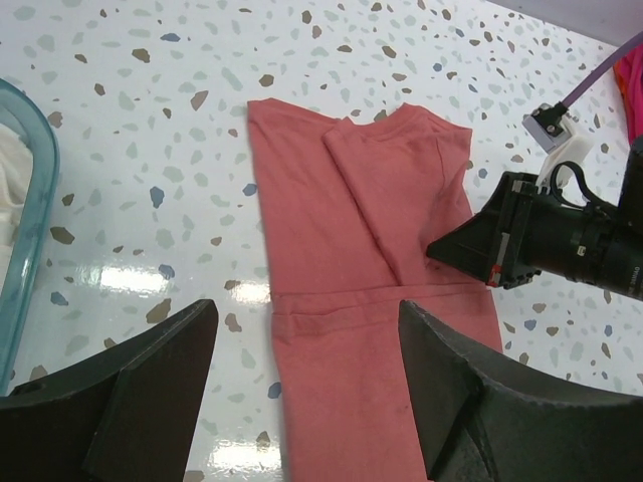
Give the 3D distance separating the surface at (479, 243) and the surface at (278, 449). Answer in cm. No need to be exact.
Around 26cm, point to point.

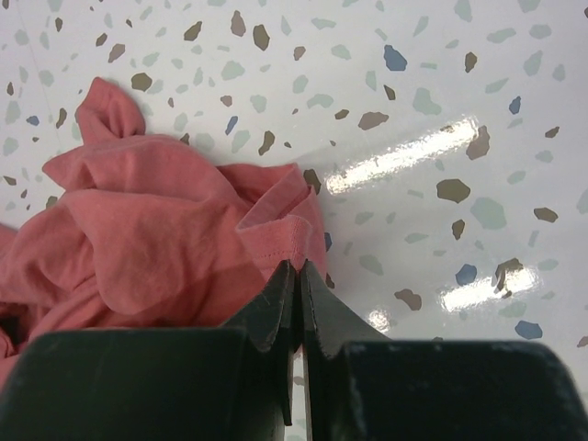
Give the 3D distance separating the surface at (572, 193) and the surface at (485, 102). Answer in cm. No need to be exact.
Around 8cm, point to point.

